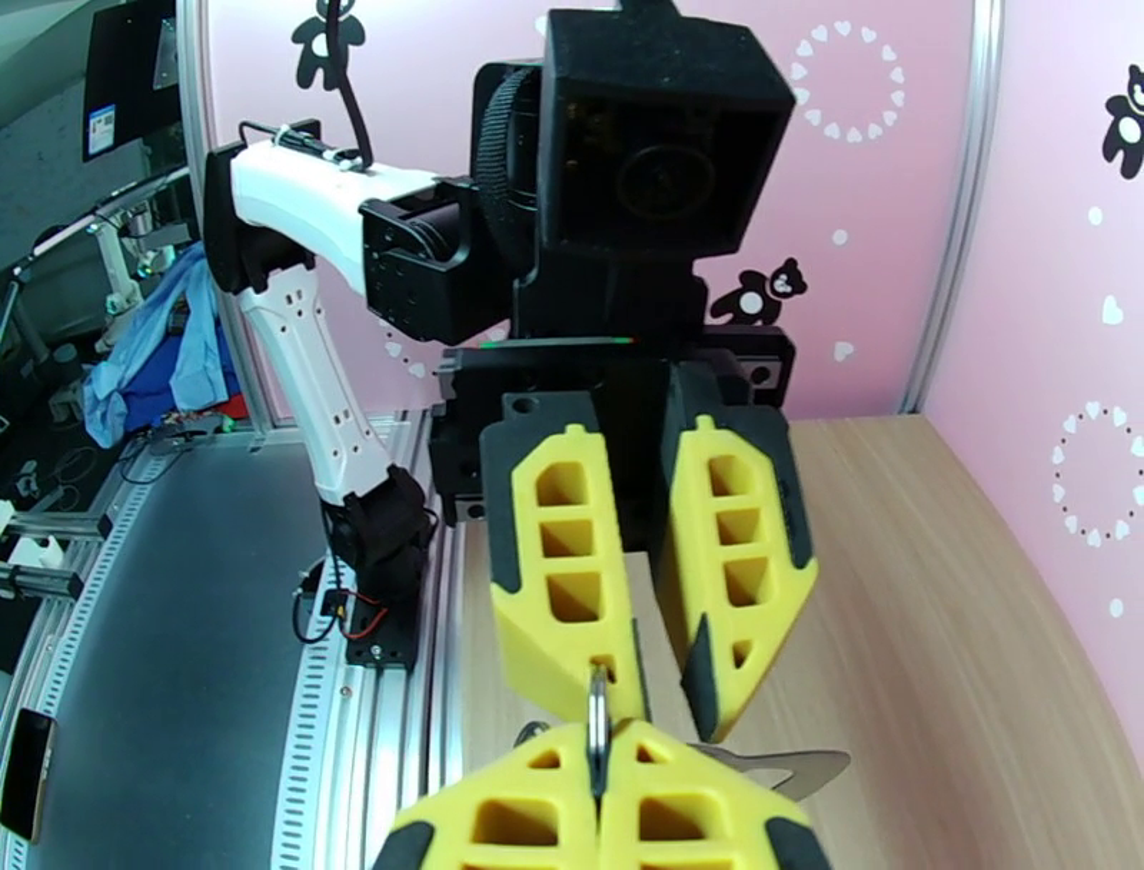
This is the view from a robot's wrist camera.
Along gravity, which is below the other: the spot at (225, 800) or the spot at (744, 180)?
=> The spot at (225, 800)
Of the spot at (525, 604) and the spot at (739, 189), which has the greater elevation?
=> The spot at (739, 189)
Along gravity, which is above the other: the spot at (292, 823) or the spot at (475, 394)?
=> The spot at (475, 394)
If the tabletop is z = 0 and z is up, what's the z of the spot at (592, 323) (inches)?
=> 16.0 inches
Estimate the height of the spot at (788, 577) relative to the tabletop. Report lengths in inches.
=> 15.2 inches
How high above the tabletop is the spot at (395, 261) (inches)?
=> 15.3 inches
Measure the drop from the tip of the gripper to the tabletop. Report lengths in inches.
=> 15.0 inches
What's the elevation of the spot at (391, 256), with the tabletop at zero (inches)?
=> 15.4 inches
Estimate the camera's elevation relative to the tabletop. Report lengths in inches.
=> 18.7 inches
